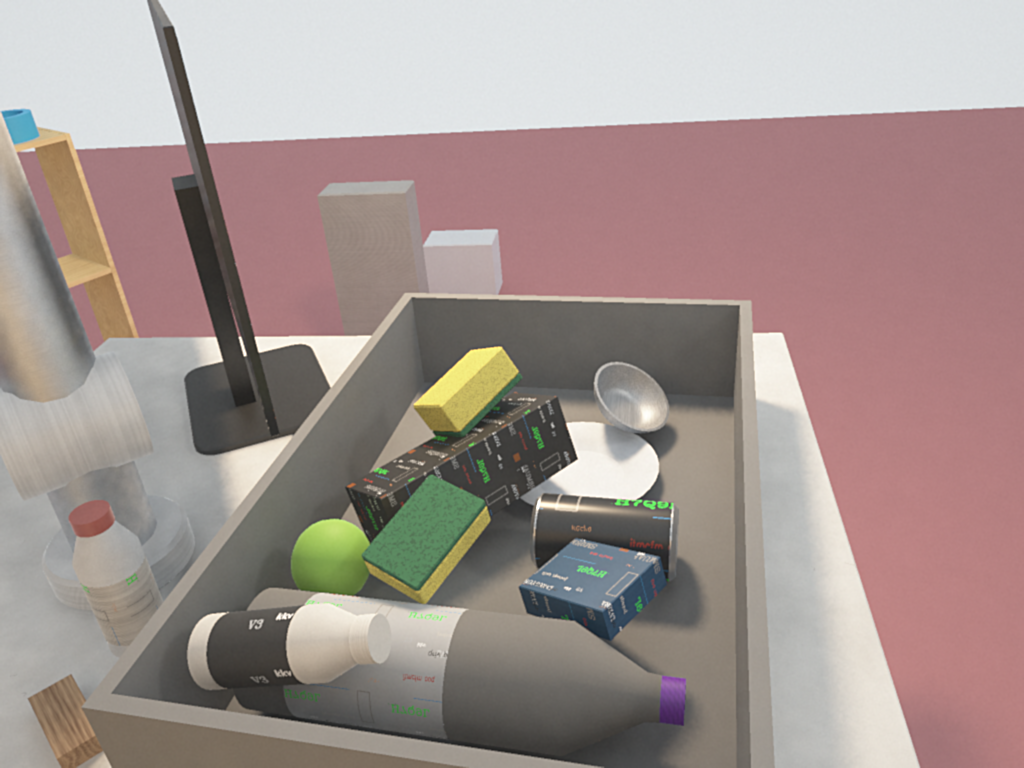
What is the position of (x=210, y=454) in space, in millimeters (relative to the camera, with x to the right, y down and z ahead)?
(-340, 80, 943)

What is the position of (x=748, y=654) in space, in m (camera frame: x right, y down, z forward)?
(0.141, 0.161, 0.498)

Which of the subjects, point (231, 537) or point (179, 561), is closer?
point (231, 537)

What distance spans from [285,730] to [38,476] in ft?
1.12

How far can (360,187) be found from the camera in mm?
2074

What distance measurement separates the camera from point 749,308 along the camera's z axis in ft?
2.94

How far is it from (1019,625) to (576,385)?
104.6 centimetres

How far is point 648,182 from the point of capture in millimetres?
3855

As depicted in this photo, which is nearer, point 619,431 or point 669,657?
point 669,657

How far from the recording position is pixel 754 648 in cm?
50.1

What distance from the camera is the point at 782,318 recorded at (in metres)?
2.58

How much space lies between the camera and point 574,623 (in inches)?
22.81

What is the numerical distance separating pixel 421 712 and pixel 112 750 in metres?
0.19

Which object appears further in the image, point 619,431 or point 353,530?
point 619,431

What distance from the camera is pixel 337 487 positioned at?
813mm

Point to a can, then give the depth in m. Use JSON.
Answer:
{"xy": [605, 526], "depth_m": 0.694}

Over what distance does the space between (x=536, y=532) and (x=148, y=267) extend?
3.13m

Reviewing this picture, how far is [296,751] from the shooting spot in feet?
1.56

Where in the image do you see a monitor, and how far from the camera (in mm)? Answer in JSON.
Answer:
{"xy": [283, 366], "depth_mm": 1099}
